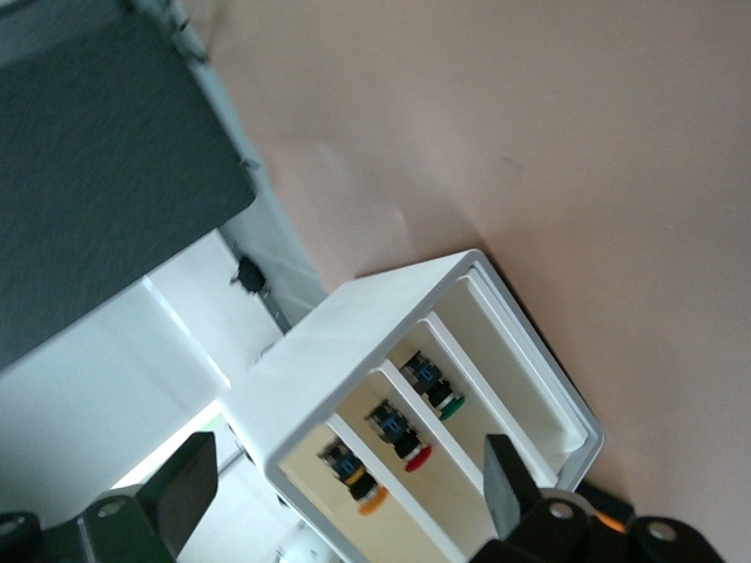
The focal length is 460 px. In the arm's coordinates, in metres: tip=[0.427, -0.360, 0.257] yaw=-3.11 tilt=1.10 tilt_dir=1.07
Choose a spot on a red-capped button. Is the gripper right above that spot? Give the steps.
Red-capped button: pixel (398, 435)
Spot straight below the gripper: (665, 129)
Offset right in the picture ≈ -0.055 m
Offset up in the picture ≈ -0.329 m
Picture right, in the arm's axes = (cos(yaw), sin(yaw)) = (cos(-3.11), sin(-3.11)) = (-1.000, -0.032)
Picture up, in the arm's axes = (-sin(yaw), cos(yaw)) = (0.032, -1.000)
Move = offset right · picture right + offset up · picture up = -0.055 · (-1.000, -0.032) + (-0.329) · (0.032, -1.000) = (0.044, 0.331) m
Goal = tip + move = (0.427, -0.360) + (0.044, 0.331) = (0.471, -0.029) m
Distance to move = √(0.044² + 0.331²) = 0.334 m
Lined up (within 0.02 m)? 0.334 ≥ 0.02, so no
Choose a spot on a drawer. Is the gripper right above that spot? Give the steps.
Drawer: pixel (399, 536)
Spot straight below the gripper: (665, 129)
Offset right in the picture ≈ 0.010 m (as if seen from straight overhead; perspective puts the point's pixel left of the landing spot)
Offset up in the picture ≈ -0.365 m
Picture right, in the arm's axes = (cos(yaw), sin(yaw)) = (cos(-3.11), sin(-3.11)) = (-1.000, -0.032)
Picture up, in the arm's axes = (-sin(yaw), cos(yaw)) = (0.032, -1.000)
Move = offset right · picture right + offset up · picture up = 0.010 · (-1.000, -0.032) + (-0.365) · (0.032, -1.000) = (-0.022, 0.365) m
Goal = tip + move = (0.427, -0.360) + (-0.022, 0.365) = (0.405, 0.005) m
Distance to move = √((-0.022)² + 0.365²) = 0.366 m
Lined up (within 0.02 m)? 0.366 ≥ 0.02, so no
